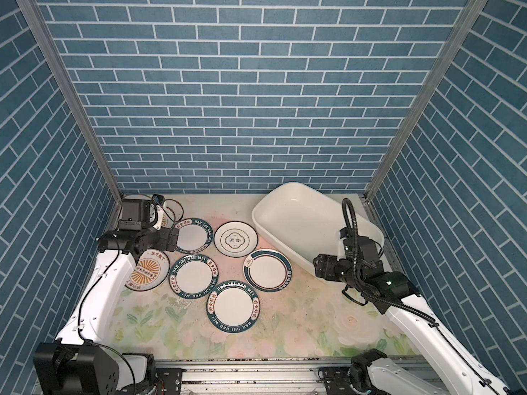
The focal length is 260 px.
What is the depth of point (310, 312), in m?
0.89
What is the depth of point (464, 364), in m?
0.42
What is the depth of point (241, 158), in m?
1.11
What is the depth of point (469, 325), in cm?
74.4
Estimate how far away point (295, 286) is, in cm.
94.2
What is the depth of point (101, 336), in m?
0.43
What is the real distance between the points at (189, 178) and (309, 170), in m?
0.54
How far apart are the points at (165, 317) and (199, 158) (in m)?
0.63
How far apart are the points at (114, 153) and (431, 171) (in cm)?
118.8
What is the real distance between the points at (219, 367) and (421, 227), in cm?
82.9
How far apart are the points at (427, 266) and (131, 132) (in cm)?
118.4
